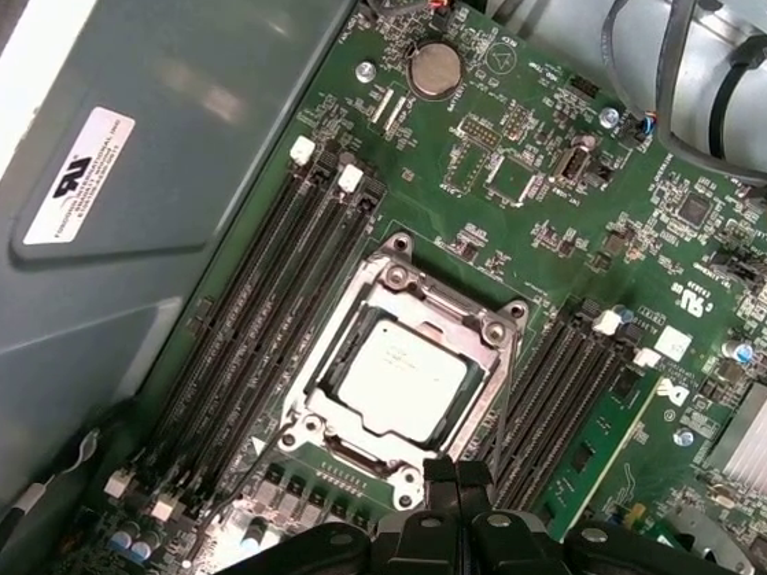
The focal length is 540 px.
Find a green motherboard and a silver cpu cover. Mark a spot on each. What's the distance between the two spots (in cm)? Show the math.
Green motherboard: at (534, 195), depth ≈ 22.4 cm
Silver cpu cover: at (402, 373), depth ≈ 21.8 cm
Offset across the image ≈ 9.0 cm
Depth offset = 22.4 − 21.8 = 0.6 cm
Total distance = √(offset across the image² + depth offset²) = √(9.0² + 0.6²) = 9.0 cm
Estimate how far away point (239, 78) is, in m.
0.155
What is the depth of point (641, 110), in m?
0.230
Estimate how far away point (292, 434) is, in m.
0.225
